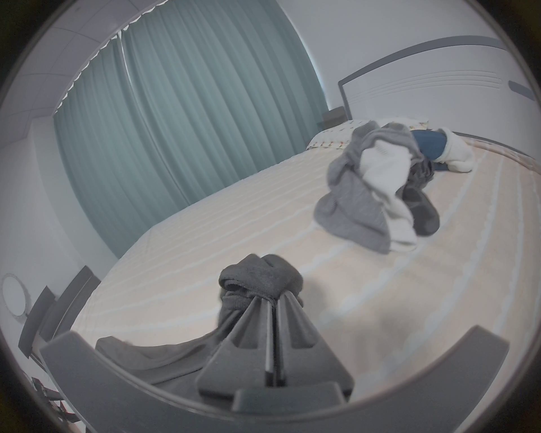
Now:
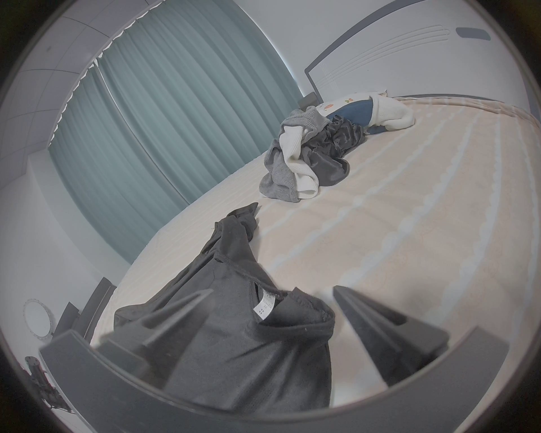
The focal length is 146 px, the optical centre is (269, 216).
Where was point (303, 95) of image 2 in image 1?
[329, 109]
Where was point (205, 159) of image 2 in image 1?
[215, 157]
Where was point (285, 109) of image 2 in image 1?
[307, 119]
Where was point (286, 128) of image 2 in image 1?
[381, 143]
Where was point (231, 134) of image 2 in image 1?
[248, 136]
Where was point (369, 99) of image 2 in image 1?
[440, 132]
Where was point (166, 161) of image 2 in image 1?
[171, 152]
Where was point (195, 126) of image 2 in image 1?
[210, 120]
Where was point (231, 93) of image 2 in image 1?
[255, 92]
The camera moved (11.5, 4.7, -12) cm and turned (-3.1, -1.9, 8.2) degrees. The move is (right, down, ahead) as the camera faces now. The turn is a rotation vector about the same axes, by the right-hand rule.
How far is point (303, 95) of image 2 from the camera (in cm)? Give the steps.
Match in image 1: (329, 109)
Lens distortion: too large to triangulate
Depth by eye: about 125.5 cm
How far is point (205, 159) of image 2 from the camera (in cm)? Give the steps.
Match in image 1: (215, 157)
Lens distortion: too large to triangulate
Depth by eye: about 139.7 cm
